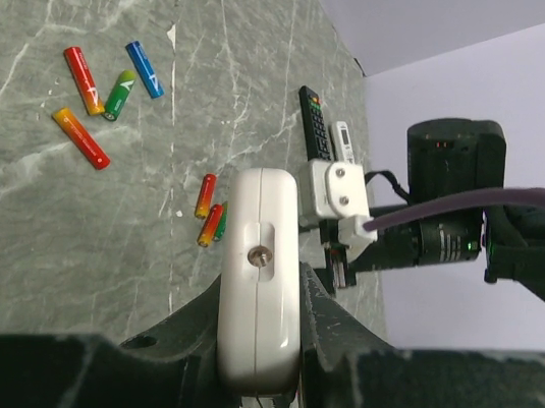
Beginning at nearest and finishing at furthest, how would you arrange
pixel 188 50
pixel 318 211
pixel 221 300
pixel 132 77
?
pixel 221 300 < pixel 318 211 < pixel 132 77 < pixel 188 50

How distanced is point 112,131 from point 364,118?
0.69 meters

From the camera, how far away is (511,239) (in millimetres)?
280

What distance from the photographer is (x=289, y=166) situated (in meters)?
0.53

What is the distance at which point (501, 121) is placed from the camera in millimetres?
802

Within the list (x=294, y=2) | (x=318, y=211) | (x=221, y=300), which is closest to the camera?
(x=221, y=300)

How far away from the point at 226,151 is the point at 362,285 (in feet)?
1.36

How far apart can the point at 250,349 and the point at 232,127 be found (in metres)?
0.36

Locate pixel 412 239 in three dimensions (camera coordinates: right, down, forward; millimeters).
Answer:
(112, 29, 314)

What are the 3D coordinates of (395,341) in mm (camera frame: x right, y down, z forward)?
(259, 289, 814)

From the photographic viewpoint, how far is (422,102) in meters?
0.89

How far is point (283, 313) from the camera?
8.6cm

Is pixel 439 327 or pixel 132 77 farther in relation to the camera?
pixel 439 327

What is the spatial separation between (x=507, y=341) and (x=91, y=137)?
777 millimetres

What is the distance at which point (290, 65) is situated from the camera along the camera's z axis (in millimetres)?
582

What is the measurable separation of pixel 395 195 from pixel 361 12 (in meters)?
0.38

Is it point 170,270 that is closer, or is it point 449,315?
point 170,270

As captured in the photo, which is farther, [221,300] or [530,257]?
[530,257]

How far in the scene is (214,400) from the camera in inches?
3.27

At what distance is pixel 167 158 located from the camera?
13.19 inches

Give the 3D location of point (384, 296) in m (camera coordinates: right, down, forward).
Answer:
(0.242, 0.200, 0.843)

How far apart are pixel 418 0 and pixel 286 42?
0.35 metres

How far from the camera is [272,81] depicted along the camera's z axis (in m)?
0.53
